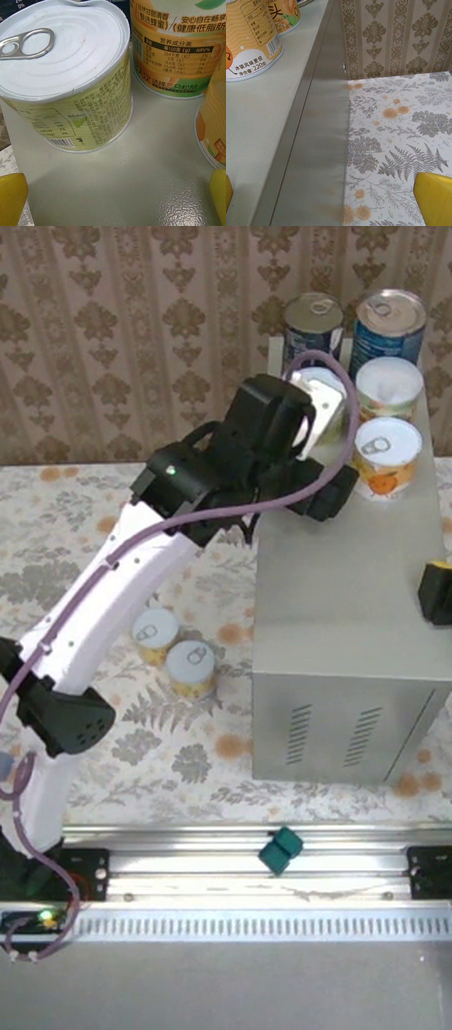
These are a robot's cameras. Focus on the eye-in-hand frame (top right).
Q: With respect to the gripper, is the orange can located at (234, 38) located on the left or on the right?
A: Left.
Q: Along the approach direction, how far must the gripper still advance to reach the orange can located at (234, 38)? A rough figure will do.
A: 8 centimeters.
